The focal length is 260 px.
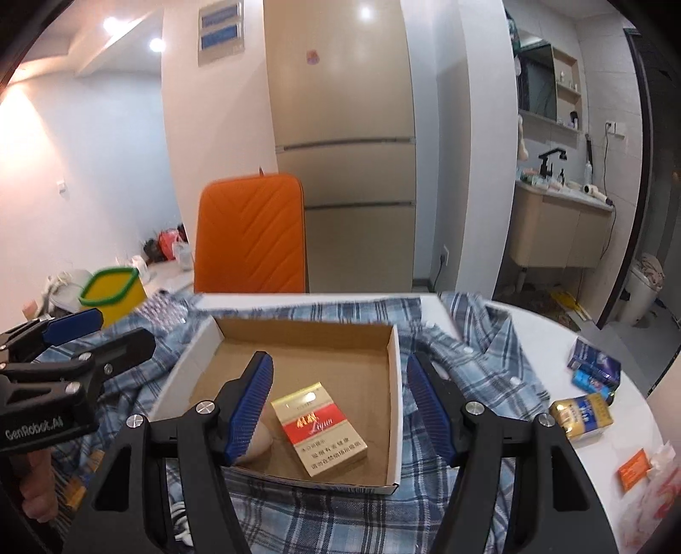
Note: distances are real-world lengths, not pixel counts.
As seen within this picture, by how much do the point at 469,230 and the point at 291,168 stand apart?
78.5 centimetres

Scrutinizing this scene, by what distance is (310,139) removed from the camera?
0.826 meters

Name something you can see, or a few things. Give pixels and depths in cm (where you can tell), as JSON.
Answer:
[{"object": "open cardboard box", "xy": [395, 383], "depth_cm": 23.5}, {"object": "round tan sponge puff", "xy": [259, 441], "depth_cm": 18.4}, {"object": "orange packet", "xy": [634, 471]}, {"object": "gold-and-red cigarette pack", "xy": [319, 426], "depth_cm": 20.9}, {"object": "blue plaid shirt", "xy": [481, 353], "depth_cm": 27.9}]

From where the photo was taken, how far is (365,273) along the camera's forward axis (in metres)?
1.109

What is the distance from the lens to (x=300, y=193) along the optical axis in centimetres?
54.2

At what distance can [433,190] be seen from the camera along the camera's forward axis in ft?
4.549

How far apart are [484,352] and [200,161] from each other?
5.615 feet

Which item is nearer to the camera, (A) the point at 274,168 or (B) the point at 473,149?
(B) the point at 473,149

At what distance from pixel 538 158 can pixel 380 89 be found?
1.176m

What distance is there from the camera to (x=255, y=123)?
3.971ft

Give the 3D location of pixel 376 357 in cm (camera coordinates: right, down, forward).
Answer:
(4.3, 8.3, 30.2)

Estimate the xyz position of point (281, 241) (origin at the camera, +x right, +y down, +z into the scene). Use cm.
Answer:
(-13.1, -10.4, 57.4)

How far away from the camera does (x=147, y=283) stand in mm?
2079

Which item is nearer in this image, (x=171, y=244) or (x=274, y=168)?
(x=274, y=168)

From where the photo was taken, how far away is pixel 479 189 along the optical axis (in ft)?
3.064

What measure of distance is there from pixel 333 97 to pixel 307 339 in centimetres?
83.7

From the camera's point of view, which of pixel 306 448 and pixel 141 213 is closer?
pixel 306 448

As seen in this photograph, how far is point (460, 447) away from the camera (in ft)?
0.201
